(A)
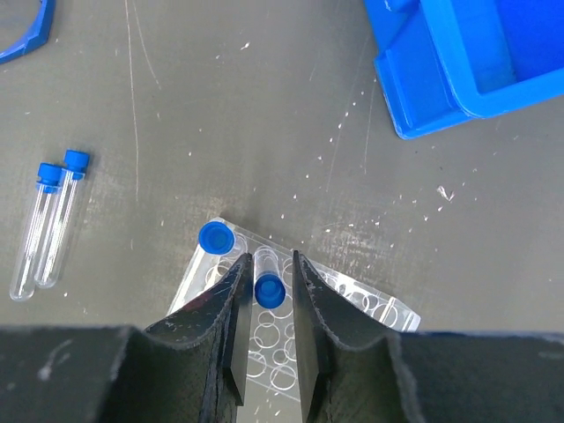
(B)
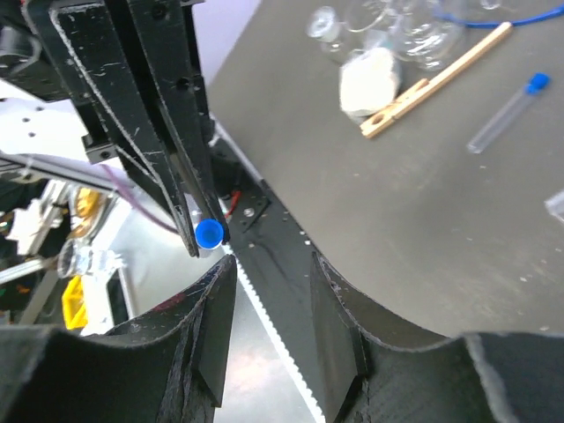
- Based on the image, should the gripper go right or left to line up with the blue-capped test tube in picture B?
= right
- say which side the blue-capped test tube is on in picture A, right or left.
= left
